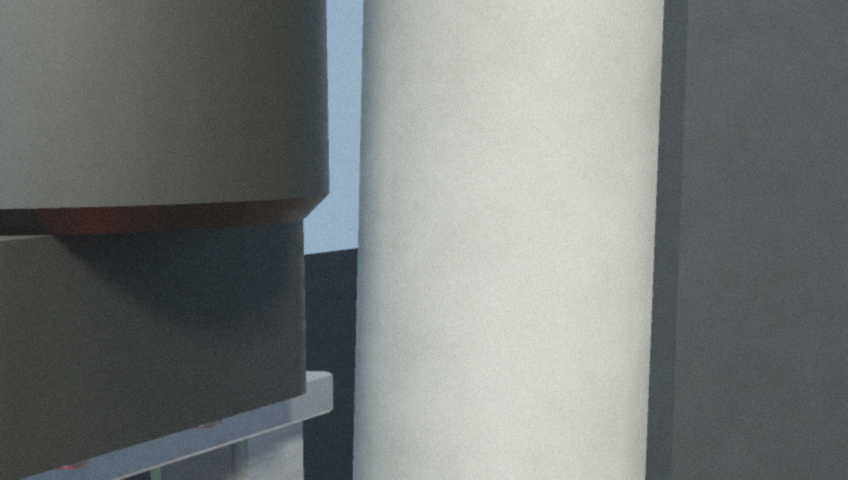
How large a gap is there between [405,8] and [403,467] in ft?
0.380

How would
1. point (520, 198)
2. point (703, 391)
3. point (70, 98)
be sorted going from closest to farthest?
point (70, 98) < point (520, 198) < point (703, 391)

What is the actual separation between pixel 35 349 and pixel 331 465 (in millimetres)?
3820

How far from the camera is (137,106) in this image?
23.9 centimetres

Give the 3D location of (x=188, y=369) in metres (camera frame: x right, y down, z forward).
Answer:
(-0.028, 0.016, 0.270)

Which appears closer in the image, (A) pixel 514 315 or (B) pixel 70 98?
(B) pixel 70 98

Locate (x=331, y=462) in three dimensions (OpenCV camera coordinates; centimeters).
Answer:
(-16.8, 40.3, 405.2)

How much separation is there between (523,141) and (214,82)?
0.999 ft

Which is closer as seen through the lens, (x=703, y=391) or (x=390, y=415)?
(x=390, y=415)

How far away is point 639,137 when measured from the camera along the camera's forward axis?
562 millimetres

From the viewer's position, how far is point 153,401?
262 millimetres

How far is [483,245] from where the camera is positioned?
1.804ft

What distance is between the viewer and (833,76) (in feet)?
7.204

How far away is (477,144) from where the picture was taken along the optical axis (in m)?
0.547

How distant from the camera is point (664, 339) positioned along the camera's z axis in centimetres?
214.2

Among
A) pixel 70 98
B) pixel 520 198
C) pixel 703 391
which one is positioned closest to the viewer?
pixel 70 98

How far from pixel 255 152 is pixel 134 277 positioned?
2.1cm

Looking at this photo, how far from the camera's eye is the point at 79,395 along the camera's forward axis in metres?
0.245

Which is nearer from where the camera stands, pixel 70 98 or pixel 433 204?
pixel 70 98

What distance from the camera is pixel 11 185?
0.773 ft

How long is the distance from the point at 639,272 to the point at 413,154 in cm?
6.6

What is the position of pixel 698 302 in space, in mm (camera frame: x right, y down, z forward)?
(263, 60, 2138)

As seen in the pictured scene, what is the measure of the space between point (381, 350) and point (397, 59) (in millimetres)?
74
